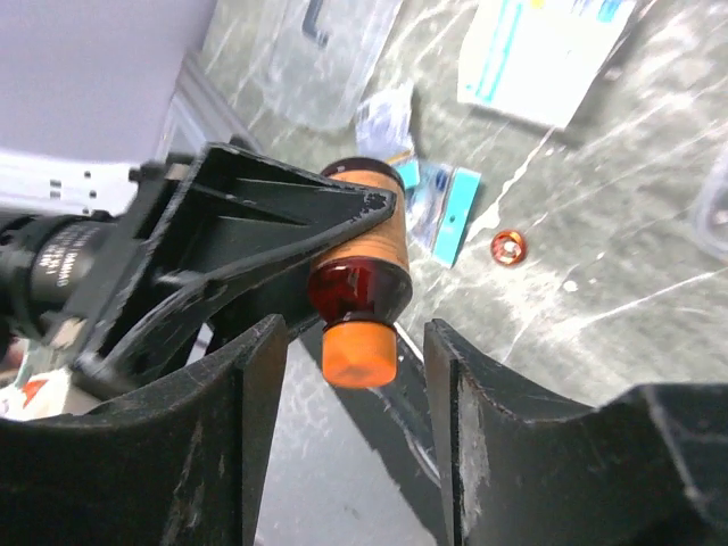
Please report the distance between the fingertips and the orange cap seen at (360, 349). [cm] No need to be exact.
approx. 2 centimetres
